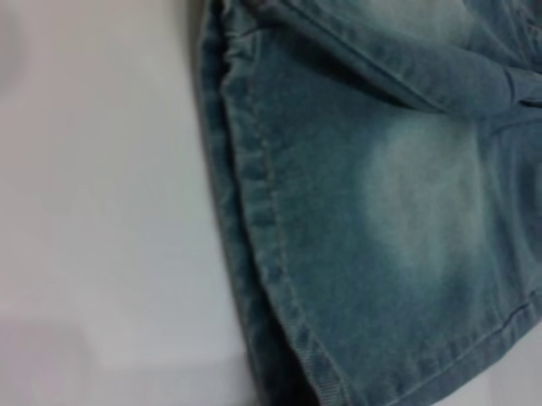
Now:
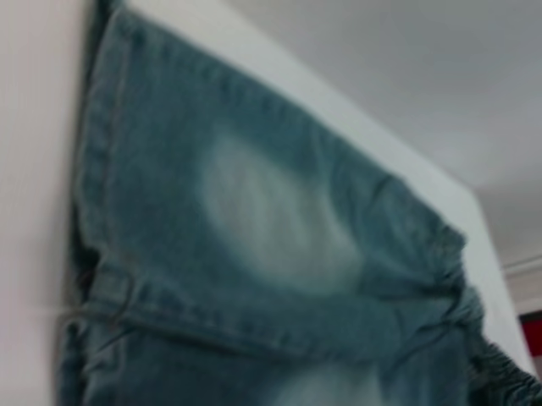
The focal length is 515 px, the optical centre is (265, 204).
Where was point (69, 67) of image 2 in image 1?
out of view
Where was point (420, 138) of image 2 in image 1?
out of view
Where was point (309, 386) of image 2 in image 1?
[415, 130]
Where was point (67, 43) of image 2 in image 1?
out of view
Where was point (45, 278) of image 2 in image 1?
out of view
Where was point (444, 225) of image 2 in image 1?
out of view
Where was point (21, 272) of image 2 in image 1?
out of view
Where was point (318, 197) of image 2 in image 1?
out of view
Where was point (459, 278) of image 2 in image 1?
out of view
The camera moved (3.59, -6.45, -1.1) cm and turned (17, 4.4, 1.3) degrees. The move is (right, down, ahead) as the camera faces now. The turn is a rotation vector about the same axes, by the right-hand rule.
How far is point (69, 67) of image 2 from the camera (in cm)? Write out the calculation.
In image 1: out of view, so can't triangulate
Depth ≈ 26.2 cm
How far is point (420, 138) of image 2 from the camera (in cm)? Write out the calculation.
In image 1: out of view, so can't triangulate
Depth ≈ 66.1 cm
